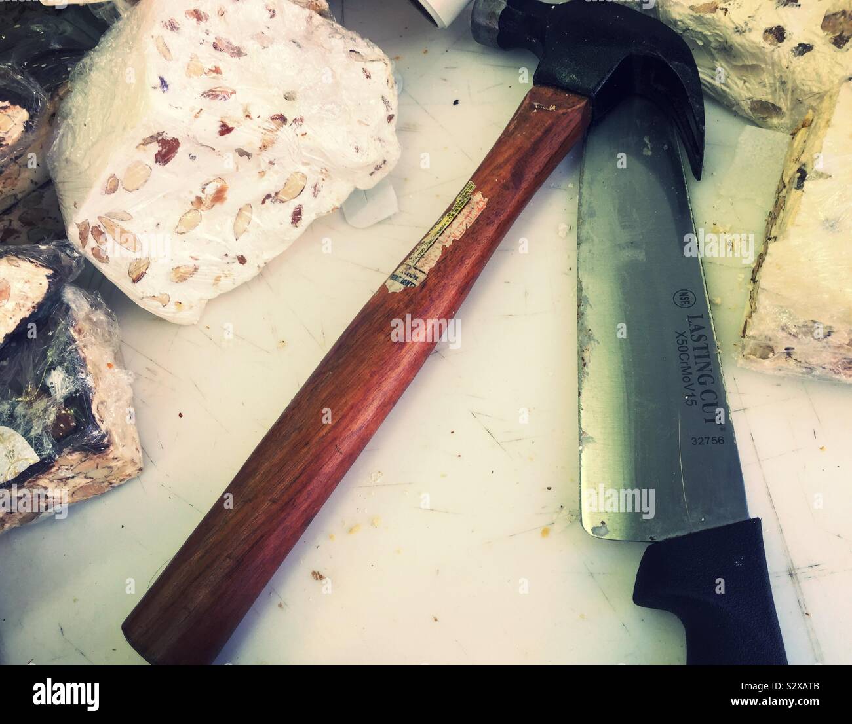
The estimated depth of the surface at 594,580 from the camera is 0.459 meters.
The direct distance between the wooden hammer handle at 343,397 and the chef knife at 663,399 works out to 0.124 meters.
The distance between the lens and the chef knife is 0.450 meters.
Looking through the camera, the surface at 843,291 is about 0.439 meters away.
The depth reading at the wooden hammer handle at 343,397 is 0.449 meters.
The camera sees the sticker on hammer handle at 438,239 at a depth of 0.471 meters.
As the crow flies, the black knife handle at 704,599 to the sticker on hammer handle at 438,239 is 0.175 meters.
